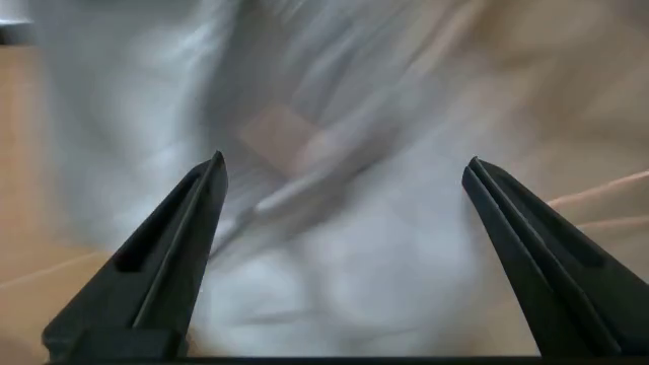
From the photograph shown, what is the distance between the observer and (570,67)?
521 mm

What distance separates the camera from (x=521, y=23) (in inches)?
21.34

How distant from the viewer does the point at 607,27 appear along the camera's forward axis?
1.555 feet

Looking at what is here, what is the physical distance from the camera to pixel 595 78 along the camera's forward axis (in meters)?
0.503
